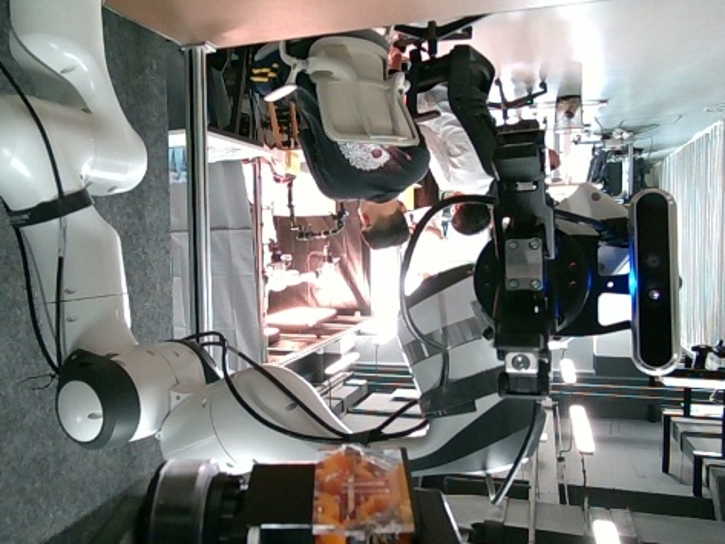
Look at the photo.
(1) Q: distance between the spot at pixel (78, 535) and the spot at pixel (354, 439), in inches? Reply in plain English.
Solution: Straight-line distance, the spot at pixel (78, 535) to the spot at pixel (354, 439): 35.6 in.
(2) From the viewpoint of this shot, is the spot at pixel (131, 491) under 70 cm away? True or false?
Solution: False.
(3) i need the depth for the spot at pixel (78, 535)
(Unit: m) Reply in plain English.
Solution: Relative to the camera, the spot at pixel (78, 535) sits at a depth of 1.137 m.
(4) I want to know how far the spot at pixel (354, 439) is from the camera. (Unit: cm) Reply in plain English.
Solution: The spot at pixel (354, 439) appears at a camera distance of 54.1 cm.
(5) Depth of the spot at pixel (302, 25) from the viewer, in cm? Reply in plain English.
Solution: The spot at pixel (302, 25) has a depth from the camera of 132.7 cm.
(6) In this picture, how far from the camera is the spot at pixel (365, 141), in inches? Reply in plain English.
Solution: From where the picture was taken, the spot at pixel (365, 141) is about 95.0 in away.
